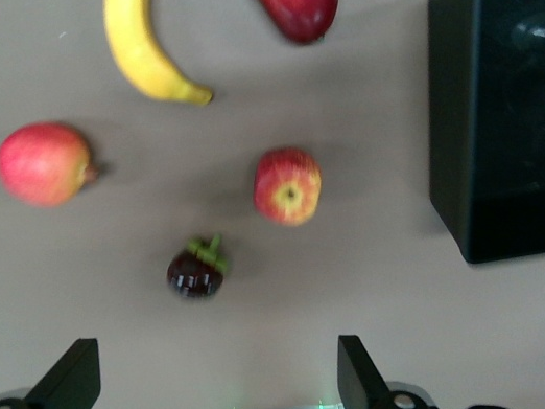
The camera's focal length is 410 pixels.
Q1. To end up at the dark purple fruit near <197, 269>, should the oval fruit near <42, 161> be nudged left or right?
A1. Right.

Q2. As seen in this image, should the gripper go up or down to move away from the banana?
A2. Down.

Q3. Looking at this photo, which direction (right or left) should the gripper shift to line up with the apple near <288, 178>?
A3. Right.

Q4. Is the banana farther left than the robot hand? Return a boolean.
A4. True

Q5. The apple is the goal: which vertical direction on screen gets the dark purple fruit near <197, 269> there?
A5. Up.

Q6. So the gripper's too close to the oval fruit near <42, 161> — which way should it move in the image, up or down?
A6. Down.

